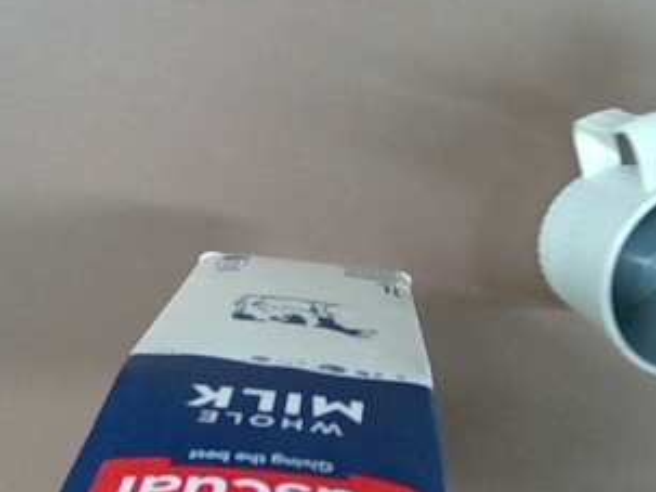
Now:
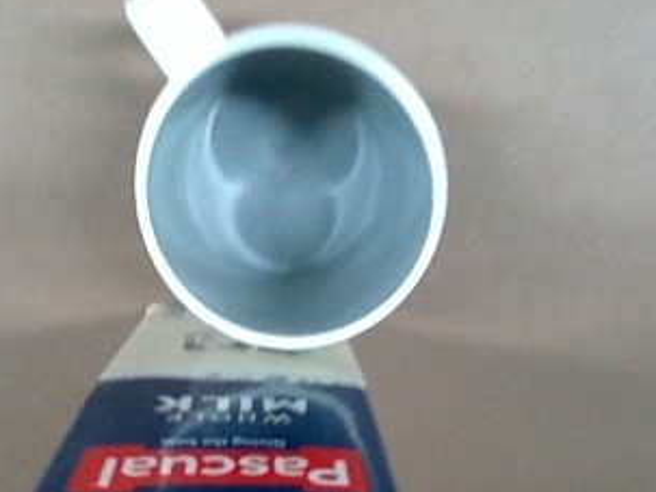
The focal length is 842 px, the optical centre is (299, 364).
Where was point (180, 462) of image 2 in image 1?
moved
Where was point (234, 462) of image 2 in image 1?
moved
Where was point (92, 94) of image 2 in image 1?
[502, 147]
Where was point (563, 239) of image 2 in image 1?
out of view
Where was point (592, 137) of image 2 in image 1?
out of view
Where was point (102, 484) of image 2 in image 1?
moved
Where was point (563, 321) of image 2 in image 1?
out of view
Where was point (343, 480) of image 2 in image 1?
moved
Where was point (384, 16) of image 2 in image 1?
out of view
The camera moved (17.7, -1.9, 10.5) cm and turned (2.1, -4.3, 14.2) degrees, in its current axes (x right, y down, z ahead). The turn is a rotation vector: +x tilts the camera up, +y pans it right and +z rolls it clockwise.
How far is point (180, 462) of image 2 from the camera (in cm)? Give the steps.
Same point in image 1: it moved, so can't triangulate
Depth ≈ 17.2 cm
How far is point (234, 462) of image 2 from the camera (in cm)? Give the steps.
Same point in image 1: it moved, so can't triangulate
Depth ≈ 17.1 cm
